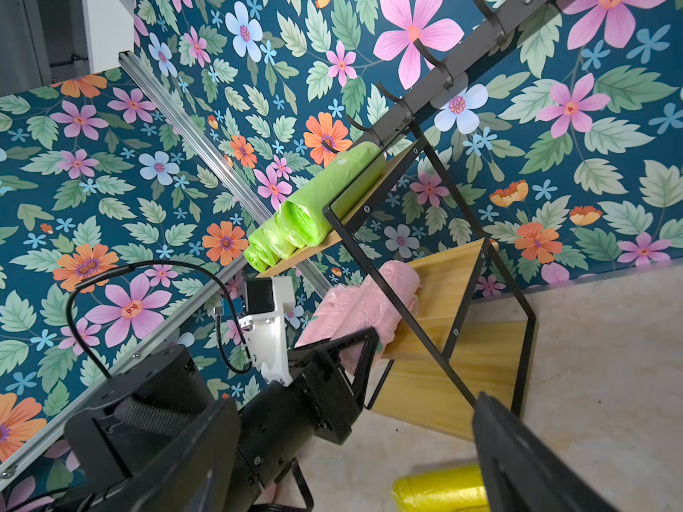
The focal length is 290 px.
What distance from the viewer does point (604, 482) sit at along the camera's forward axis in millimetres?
286

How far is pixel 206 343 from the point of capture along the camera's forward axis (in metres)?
0.711

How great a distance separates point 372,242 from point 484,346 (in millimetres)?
337

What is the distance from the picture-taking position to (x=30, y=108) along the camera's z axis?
613mm

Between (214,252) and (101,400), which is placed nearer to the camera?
(101,400)

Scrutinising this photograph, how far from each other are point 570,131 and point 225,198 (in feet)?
2.563

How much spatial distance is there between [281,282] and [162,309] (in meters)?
0.565

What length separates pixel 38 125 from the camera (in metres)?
0.614

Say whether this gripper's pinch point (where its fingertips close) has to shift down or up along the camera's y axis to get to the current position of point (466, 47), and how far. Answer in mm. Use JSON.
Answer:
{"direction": "up", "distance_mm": 306}

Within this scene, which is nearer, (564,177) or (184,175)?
(564,177)

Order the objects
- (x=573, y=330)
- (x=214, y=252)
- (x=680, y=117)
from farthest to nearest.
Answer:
1. (x=214, y=252)
2. (x=573, y=330)
3. (x=680, y=117)

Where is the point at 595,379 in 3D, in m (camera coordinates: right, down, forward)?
(0.319, 0.145, 0.355)

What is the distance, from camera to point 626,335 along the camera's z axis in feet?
1.203

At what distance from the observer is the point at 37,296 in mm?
557

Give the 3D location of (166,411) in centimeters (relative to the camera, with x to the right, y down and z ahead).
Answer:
(-10.1, 8.4, 17.0)

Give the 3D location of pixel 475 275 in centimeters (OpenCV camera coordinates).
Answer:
(18.2, 2.5, 38.5)

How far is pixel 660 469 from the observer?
266mm

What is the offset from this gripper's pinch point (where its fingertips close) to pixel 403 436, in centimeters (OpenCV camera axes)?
(10.3, 23.7, 39.4)

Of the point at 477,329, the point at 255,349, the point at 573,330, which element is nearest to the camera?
the point at 255,349

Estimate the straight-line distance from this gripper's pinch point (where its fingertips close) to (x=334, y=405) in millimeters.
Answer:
140

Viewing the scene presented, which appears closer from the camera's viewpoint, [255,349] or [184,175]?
[255,349]

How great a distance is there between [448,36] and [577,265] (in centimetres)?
41.5

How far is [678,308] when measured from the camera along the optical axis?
346 mm

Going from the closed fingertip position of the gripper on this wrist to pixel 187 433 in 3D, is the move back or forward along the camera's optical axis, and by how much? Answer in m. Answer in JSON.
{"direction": "back", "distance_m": 0.020}

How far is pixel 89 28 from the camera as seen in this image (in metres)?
0.871

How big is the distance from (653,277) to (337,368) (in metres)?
0.477

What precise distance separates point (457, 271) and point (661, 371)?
237 millimetres
